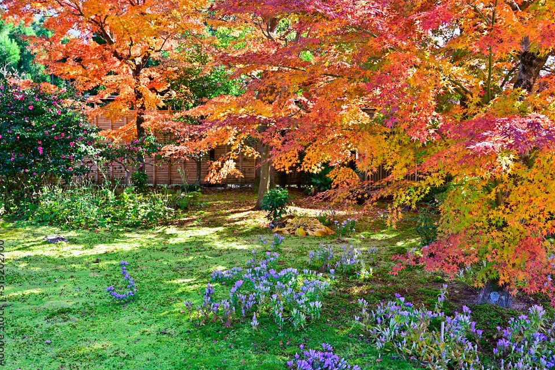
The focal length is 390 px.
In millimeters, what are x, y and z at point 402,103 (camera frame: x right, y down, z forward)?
(1198, -776, 3777)

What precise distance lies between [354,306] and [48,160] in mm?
7980

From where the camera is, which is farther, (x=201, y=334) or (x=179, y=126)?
(x=179, y=126)

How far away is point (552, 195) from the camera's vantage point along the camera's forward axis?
3497 mm

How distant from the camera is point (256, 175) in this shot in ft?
48.7

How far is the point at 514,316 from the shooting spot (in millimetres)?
4409

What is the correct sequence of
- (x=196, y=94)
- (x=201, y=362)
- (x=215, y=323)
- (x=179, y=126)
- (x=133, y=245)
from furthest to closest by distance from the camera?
(x=196, y=94) → (x=179, y=126) → (x=133, y=245) → (x=215, y=323) → (x=201, y=362)

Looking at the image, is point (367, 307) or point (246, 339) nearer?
point (246, 339)

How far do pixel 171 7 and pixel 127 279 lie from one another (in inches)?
289

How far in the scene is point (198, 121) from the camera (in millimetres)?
13165

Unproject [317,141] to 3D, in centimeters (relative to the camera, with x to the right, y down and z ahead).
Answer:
(50, -54, 494)

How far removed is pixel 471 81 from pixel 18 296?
19.0 ft

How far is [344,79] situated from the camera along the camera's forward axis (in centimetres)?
461

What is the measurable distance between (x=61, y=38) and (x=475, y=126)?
11.9m

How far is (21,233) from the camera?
7.48 meters

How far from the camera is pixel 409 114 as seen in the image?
3.70m

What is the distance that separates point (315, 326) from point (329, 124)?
7.49ft

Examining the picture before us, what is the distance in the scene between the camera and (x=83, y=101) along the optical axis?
11.8 m

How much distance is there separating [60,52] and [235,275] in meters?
9.79

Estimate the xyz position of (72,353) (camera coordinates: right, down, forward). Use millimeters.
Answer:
(-1801, 1477, 3458)

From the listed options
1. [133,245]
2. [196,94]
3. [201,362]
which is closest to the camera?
[201,362]

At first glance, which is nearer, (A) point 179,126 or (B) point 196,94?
(A) point 179,126

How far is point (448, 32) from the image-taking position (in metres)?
5.65
